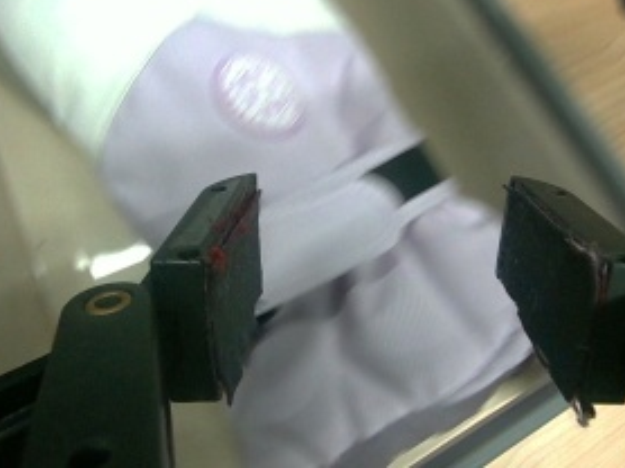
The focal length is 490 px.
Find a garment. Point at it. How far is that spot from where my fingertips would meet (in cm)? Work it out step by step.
Where the fingertips would meet: at (378, 230), depth: about 11.4 cm
Garment: at (189, 57), depth: about 13.6 cm
Ahead = object depth - fingertip depth = 13.6 - 11.4 = 2.2 cm
Right of the fingertips: about -5.1 cm
Down from the fingertips: about -4.7 cm
Distance = sqrt(ahead^2 + right^2 + down^2) = sqrt(2.2^2 + (-5.1)^2 + (-4.7)^2) = 7.3 cm
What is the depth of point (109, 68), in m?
0.133
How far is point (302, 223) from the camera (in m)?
0.124
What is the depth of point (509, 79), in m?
0.175
